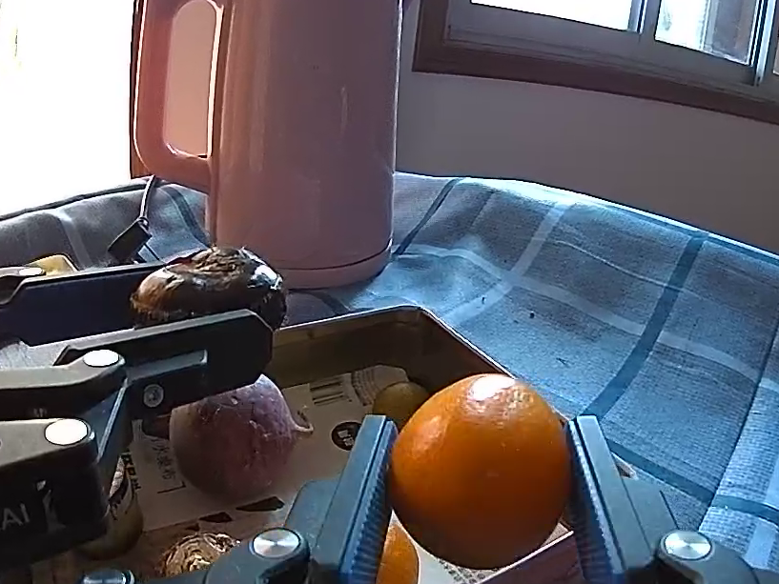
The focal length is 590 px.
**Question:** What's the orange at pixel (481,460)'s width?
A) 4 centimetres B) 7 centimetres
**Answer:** A)

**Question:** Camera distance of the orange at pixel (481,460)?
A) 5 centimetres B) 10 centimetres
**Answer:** B)

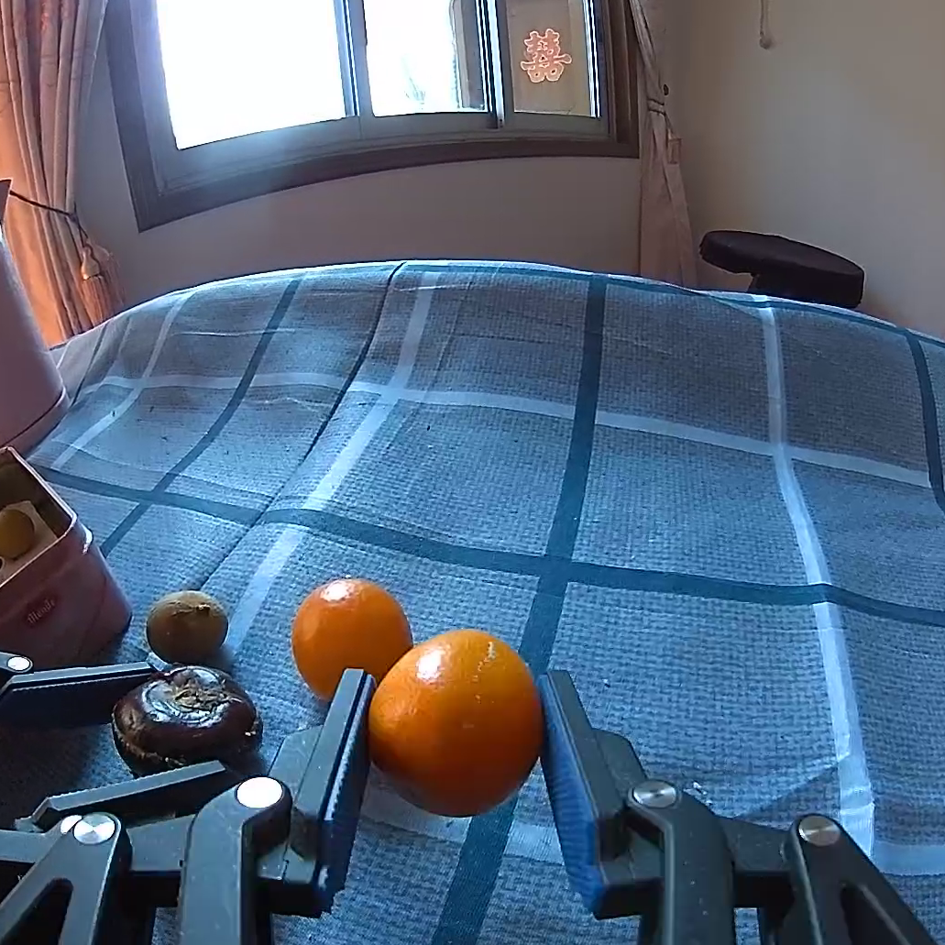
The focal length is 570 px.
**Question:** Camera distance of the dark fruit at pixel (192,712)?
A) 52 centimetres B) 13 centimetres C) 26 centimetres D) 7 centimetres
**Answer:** B)

